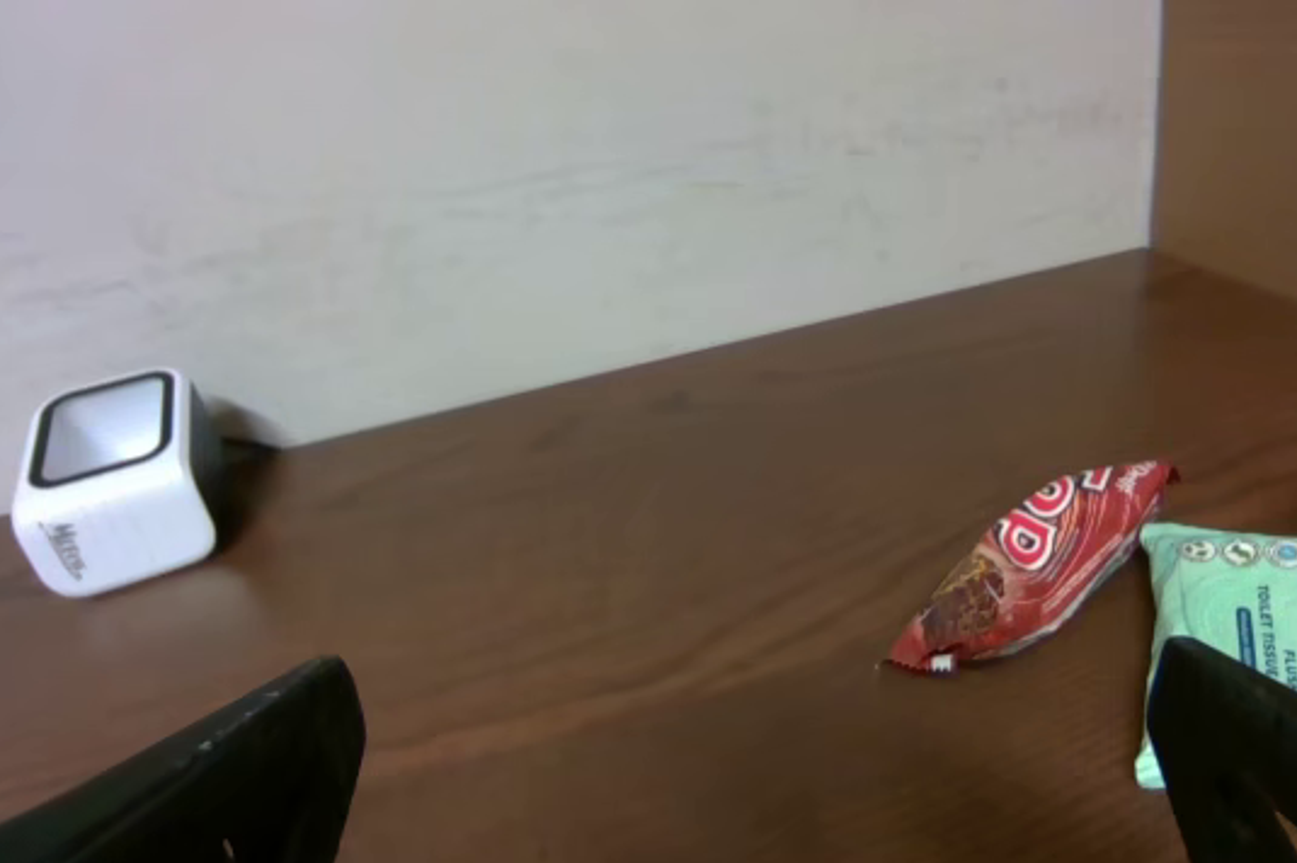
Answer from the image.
| depth at the red snack packet | 35 centimetres |
| the red snack packet real width | 5 centimetres |
| the teal-and-white tissue pack camera distance | 28 centimetres |
